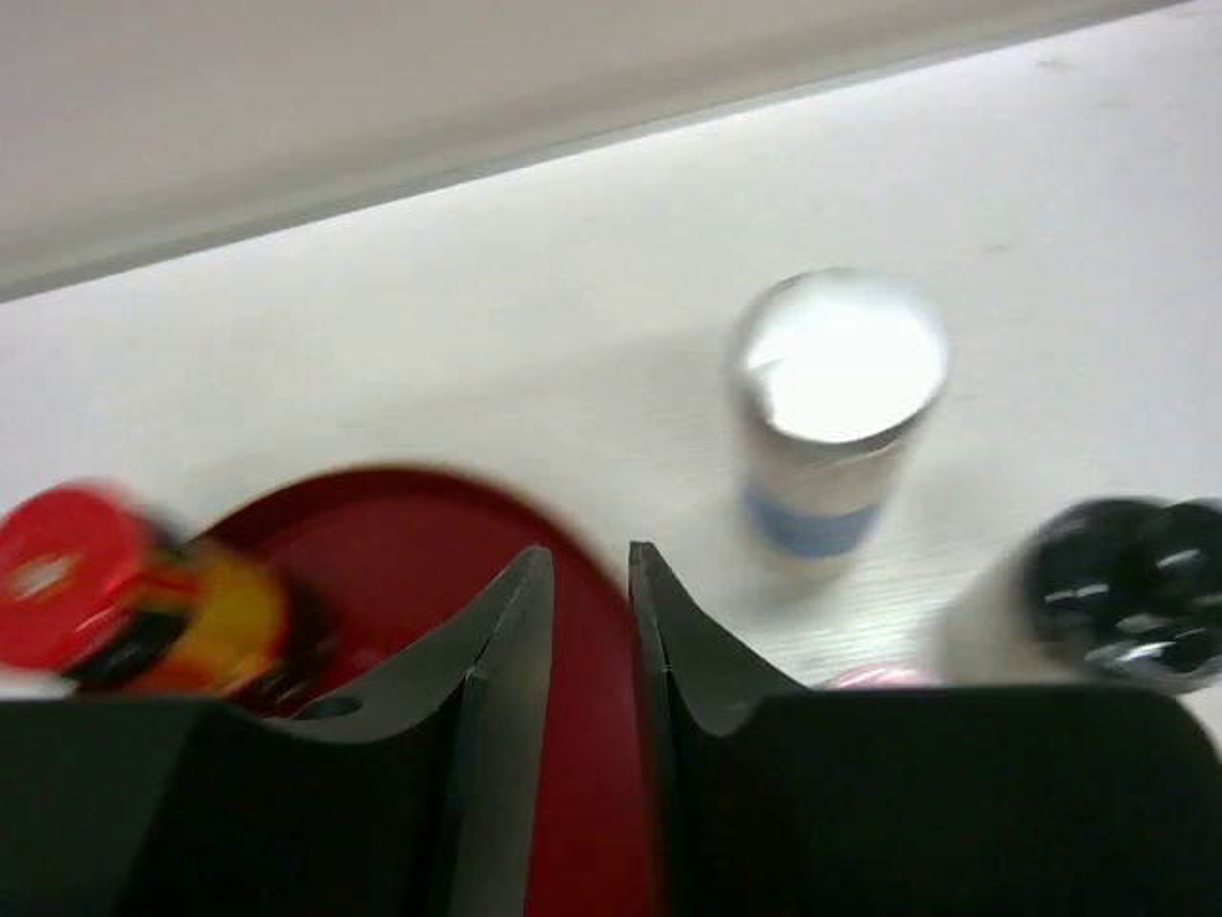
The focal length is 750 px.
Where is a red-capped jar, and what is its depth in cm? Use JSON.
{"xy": [117, 602], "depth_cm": 23.8}
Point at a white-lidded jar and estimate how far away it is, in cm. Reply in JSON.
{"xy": [837, 371], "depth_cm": 21.3}
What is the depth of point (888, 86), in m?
0.451
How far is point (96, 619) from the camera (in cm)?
23.5
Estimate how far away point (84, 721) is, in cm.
3.5
